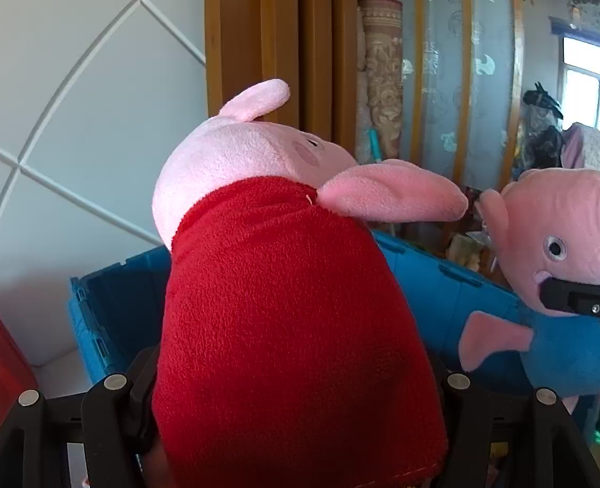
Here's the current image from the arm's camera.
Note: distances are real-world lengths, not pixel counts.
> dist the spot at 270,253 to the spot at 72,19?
It's about 68.9 cm.
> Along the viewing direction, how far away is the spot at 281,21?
61.2 cm from the camera.
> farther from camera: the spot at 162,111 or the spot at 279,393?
Looks like the spot at 162,111.
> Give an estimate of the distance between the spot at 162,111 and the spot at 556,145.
About 378.5 cm apart.
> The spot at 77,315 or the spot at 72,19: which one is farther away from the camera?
Farther: the spot at 72,19
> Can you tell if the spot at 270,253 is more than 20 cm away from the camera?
no
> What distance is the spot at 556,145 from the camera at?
It's about 259.1 cm away.
